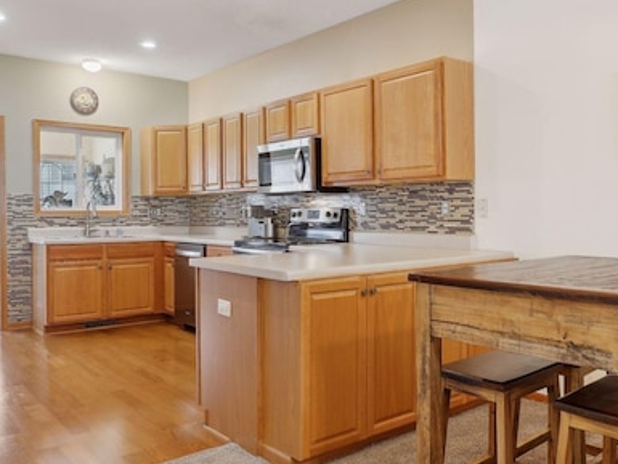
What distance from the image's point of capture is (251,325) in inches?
104

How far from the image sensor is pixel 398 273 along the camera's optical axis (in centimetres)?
282

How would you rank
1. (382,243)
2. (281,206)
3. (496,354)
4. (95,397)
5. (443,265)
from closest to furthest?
(496,354)
(443,265)
(95,397)
(382,243)
(281,206)

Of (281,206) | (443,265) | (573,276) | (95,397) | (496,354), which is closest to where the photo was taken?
(573,276)

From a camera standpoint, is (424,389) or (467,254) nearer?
(424,389)

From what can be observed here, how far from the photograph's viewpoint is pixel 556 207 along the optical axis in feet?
10.6

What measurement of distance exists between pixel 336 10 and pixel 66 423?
3294 millimetres

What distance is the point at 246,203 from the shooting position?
226 inches

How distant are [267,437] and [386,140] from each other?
2.02 metres

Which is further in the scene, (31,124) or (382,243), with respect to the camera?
(31,124)

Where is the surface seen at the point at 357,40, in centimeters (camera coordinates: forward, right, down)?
(441, 38, -149)

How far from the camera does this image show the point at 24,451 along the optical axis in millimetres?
2758

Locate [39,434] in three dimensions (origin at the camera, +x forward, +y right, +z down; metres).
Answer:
(2.97, -1.38, 1.03)

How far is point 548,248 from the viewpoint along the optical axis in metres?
3.27

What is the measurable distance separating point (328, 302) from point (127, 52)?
398 cm

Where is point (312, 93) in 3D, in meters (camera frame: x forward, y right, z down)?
(4.33, 0.03, -1.05)

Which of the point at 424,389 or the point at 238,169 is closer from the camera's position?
the point at 424,389

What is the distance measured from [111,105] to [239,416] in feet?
14.7

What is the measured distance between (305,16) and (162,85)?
2.67 metres

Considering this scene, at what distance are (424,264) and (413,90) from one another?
4.05 feet

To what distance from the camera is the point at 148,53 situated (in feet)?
18.0

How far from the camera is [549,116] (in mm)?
3232

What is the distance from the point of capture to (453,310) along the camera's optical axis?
1.75 m
